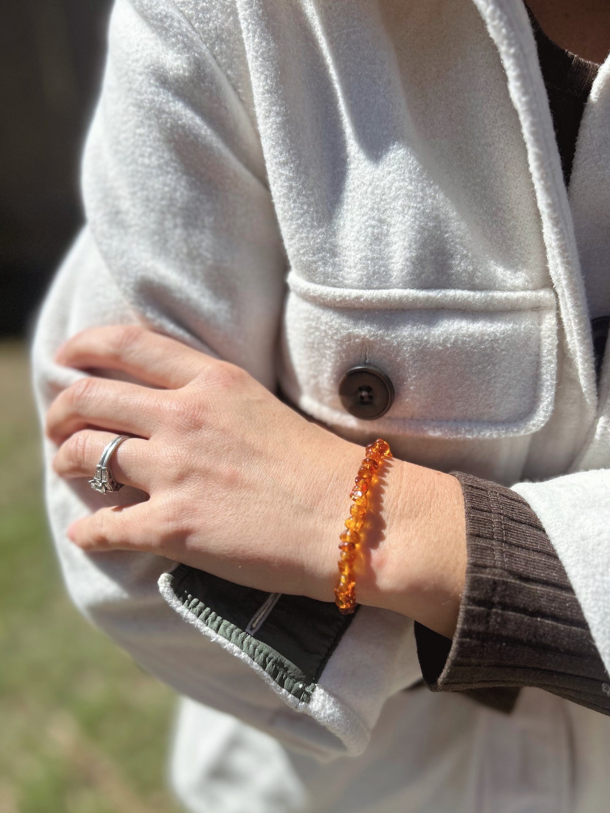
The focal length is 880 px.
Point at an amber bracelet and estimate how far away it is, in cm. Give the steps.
Location: (355, 525)
Opposite edges: (341, 611), (380, 437)
Apparent size = √((380 − 341)² + (611 − 437)²) = 178 px
Physical size ≈ 6.4 cm
Depth = focal length × physical size / apparent size = 880 × 6.4 / 178 = 31.6 cm
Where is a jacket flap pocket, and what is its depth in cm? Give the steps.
Location: (424, 357)
Opposite edges: (282, 343), (555, 370)
Apparent size = √((555 − 282)² + (370 − 343)²) = 274 px
Physical size ≈ 10.1 cm
Depth = focal length × physical size / apparent size = 880 × 10.1 / 274 = 32.4 cm
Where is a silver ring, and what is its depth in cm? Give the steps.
Location: (105, 469)
Opposite edges: (100, 492), (117, 435)
Apparent size = √((117 − 100)² + (492 − 435)²) = 59 px
Physical size ≈ 2.3 cm
Depth = focal length × physical size / apparent size = 880 × 2.3 / 59 = 34.3 cm
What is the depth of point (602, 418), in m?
0.321
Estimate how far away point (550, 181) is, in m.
0.296
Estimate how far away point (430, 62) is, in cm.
31.3
